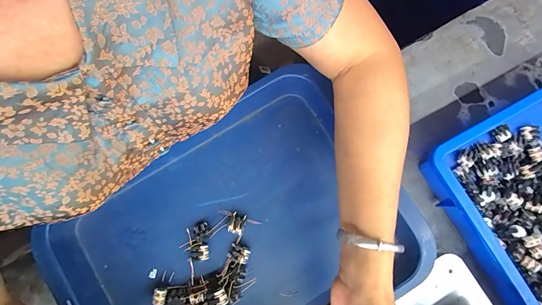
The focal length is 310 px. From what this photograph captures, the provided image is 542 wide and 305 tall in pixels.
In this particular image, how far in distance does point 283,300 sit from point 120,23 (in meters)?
0.337

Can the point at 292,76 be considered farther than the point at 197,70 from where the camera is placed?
Yes

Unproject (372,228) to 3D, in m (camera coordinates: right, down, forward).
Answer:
(0.086, 0.064, 0.265)

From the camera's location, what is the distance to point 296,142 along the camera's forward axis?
0.404 metres

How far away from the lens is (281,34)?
25.3cm

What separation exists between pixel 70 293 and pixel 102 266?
45 mm

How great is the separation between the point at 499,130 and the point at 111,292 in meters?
0.540

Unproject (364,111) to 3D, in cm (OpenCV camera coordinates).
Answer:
(8.2, -3.6, 27.6)

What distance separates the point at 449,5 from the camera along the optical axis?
0.738 meters

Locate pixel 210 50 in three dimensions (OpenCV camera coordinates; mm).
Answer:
(-45, -76, 233)

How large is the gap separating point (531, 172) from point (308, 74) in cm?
31.1

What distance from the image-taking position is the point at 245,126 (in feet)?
1.346

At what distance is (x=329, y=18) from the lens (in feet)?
0.805

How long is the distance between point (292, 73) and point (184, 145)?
16.3 centimetres

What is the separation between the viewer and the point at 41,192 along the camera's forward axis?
0.217 meters

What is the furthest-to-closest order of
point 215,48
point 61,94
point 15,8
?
point 215,48 → point 61,94 → point 15,8

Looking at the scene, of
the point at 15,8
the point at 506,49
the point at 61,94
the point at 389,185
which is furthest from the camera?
the point at 506,49

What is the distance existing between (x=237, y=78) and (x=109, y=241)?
0.273m

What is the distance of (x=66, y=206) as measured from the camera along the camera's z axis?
0.761ft

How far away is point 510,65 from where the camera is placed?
0.460 m

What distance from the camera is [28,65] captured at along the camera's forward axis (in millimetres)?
172

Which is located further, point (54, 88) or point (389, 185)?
point (389, 185)

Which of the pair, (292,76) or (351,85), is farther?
(292,76)
